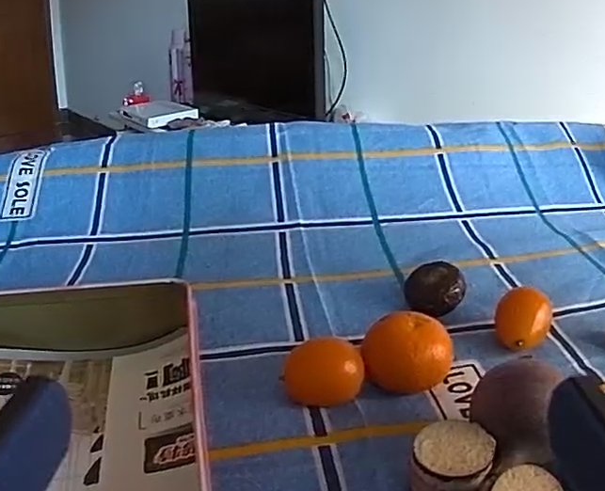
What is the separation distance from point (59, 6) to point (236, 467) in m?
4.575

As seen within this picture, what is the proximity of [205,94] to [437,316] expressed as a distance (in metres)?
2.024

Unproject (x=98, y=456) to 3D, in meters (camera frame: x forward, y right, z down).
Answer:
(0.242, -0.094, 0.098)

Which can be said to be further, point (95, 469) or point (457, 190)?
point (457, 190)

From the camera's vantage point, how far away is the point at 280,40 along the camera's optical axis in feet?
5.805

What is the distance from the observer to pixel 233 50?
6.511ft

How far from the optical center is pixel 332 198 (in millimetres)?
488

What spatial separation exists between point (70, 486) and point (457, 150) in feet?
1.452

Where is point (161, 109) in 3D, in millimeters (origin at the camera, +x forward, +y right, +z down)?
(2332, -597, -569)

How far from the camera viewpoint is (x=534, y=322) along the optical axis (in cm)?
30.5

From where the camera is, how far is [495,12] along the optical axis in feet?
4.440

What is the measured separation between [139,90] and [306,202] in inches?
89.95

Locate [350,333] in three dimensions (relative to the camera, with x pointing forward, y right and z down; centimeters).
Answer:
(33.6, 2.8, 5.2)

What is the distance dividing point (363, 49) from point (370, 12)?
0.402ft

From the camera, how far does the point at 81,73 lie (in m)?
3.815

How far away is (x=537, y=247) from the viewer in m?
0.429

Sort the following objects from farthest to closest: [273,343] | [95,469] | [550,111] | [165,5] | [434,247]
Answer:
1. [165,5]
2. [550,111]
3. [434,247]
4. [273,343]
5. [95,469]

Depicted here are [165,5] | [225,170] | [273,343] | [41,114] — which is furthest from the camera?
[41,114]

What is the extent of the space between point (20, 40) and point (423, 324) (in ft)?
14.709

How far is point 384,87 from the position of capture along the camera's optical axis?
1.725 meters

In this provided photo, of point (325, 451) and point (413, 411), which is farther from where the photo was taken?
point (413, 411)

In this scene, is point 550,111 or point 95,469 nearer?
point 95,469

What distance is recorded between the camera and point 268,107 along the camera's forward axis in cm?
192.8
